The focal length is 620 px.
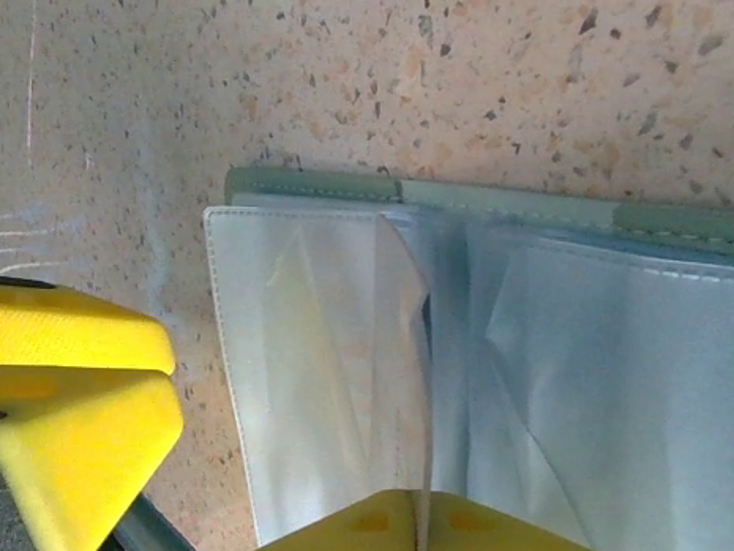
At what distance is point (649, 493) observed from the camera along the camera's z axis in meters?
0.077

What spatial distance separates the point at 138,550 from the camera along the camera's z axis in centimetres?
29.6

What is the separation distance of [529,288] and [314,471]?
0.078m

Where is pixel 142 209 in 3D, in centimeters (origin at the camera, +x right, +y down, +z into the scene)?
(-7.4, -2.2, 21.1)

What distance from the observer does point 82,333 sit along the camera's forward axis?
6.26 inches

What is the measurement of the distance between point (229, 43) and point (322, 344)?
0.253ft

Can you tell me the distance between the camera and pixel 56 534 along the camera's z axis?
0.108m

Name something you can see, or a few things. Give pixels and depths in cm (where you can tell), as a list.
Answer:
- holder (663, 217): 7.9 cm
- thin clear sleeve leaf (419, 367)

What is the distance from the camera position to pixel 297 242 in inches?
5.06

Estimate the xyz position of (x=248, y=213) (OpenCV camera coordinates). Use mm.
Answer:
(-27, -14, 144)

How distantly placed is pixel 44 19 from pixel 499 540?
259 mm

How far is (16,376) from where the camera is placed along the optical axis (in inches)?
4.71

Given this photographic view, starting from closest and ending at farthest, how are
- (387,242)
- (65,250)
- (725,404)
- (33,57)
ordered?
(725,404) → (387,242) → (33,57) → (65,250)

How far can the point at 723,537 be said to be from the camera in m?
0.071

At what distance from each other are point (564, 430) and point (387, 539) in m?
0.030

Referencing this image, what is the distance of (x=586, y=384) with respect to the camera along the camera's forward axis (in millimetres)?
83

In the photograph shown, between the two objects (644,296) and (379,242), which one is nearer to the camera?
(644,296)

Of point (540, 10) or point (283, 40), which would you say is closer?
point (540, 10)
